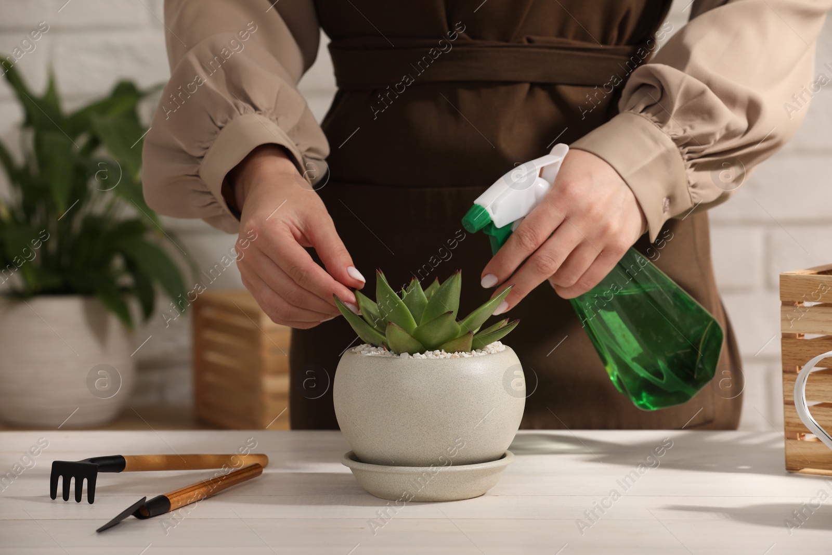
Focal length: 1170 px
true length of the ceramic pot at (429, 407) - 13.6 cm
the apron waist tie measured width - 3.7 cm
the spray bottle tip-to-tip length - 25.9 cm
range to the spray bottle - 104.2 cm
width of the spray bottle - 8.4 cm
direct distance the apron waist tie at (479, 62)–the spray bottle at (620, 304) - 28.2 cm
